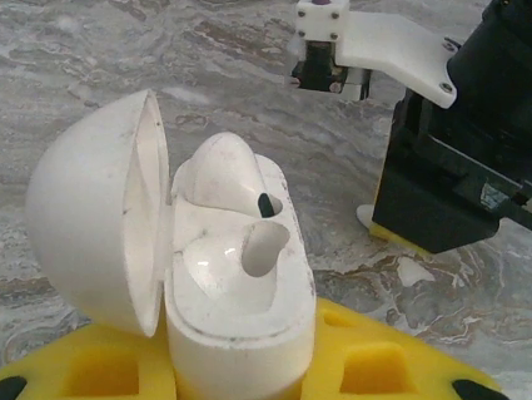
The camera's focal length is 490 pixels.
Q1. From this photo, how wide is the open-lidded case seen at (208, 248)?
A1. About 46 mm.

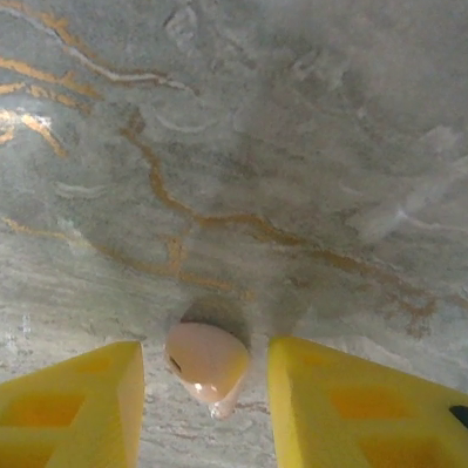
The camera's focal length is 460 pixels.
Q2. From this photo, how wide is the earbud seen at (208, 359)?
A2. About 14 mm.

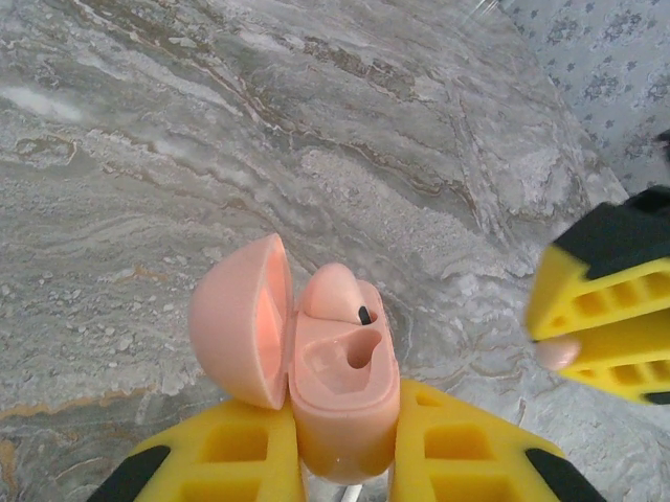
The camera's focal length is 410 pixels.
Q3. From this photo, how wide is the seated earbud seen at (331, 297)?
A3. About 13 mm.

